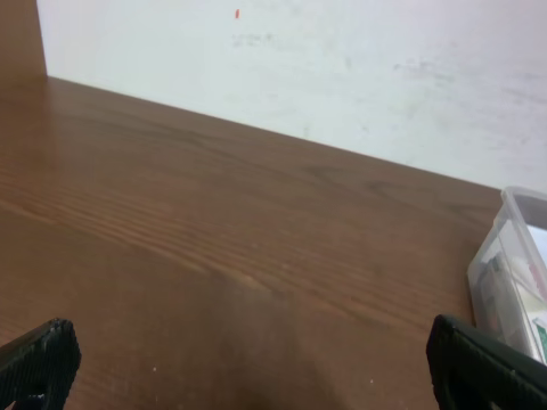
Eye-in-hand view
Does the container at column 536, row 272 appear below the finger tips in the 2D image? no
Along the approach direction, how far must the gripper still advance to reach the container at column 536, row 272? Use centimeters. 13.7 cm
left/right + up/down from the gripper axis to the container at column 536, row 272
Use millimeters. 203 mm right and 81 mm down
